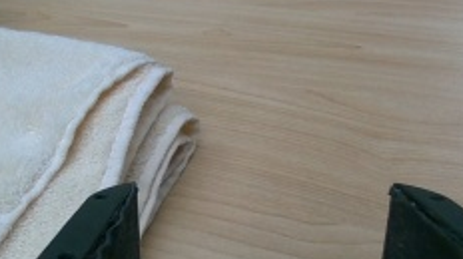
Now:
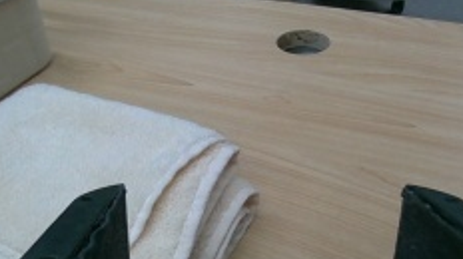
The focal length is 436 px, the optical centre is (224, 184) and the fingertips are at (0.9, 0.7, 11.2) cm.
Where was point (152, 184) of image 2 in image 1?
[74, 109]
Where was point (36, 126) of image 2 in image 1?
out of view
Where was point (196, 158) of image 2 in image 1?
[123, 80]
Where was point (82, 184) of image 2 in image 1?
out of view
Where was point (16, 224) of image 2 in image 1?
out of view
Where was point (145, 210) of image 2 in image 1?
[68, 136]
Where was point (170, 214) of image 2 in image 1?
[96, 138]
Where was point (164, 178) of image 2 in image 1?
[87, 101]
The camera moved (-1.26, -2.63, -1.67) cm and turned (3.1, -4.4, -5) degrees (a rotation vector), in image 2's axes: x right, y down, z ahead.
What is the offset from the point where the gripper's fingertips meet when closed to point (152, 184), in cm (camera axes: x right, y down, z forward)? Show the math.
In image 1: (74, 109)
Lens distortion: small
Corrected for the turn = (74, 109) rotated by (-3.1, 4.4, 5) degrees = (117, 124)
Shift in y = 124 - 184 = -60 px
Pixels from centre = 124 - 184 = -60 px
Depth = (focal length · move down - pixels from centre · move ahead) / shift = (436 · (-2.63) - (-60) · (-1.67)) / (-60) = (-1146.68 - 100.2) / (-60) = -1246.88 / (-60) = 20.8 cm
Right of the camera = (x - centre x) · depth / focal length = (152 - 224) · 20.8 / 436 = -3.4 cm
Down from the camera = (y - centre y) · depth / focal length = (184 - 184) · 20.8 / 436 = 0.0 cm
From the fingertips = (right, down, depth) - fingertips = (-3.4, 0.0, 20.8) - (0.9, 0.7, 11.2) = (-4.3, -0.7, 9.6) cm
Would the fingertips close on that exact spot? no
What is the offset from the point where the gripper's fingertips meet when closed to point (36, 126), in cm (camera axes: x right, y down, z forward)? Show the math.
In image 1: out of view, so can't triangulate
Depth by eye ≈ 23.4 cm
Right of the camera = (x - centre x) · depth / focal length = (36 - 224) · 23.4 / 436 = -10.1 cm
Down from the camera = (y - centre y) · depth / focal length = (126 - 184) · 23.4 / 436 = -3.1 cm
From the fingertips = (right, down, depth) - fingertips = (-10.1, -3.1, 23.4) - (0.9, 0.7, 11.2) = (-11.0, -3.8, 12.2) cm
Would the fingertips close on that exact spot? no
